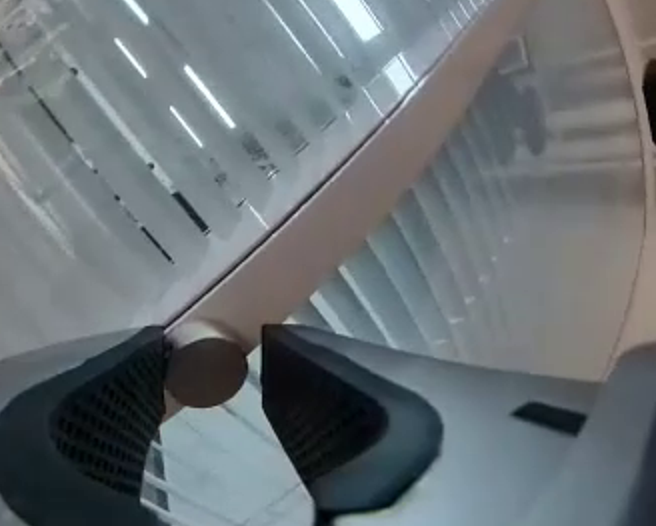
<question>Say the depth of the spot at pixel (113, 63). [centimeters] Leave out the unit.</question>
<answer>7.7</answer>
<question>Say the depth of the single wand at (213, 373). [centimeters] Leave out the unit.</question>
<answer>10.1</answer>
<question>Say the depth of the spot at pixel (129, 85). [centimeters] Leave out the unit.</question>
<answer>8.3</answer>
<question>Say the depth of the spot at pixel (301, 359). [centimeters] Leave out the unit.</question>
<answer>8.6</answer>
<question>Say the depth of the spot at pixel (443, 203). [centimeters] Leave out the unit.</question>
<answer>20.7</answer>
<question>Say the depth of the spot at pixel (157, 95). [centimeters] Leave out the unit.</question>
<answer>9.0</answer>
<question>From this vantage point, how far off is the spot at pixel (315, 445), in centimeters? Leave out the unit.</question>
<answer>8.7</answer>
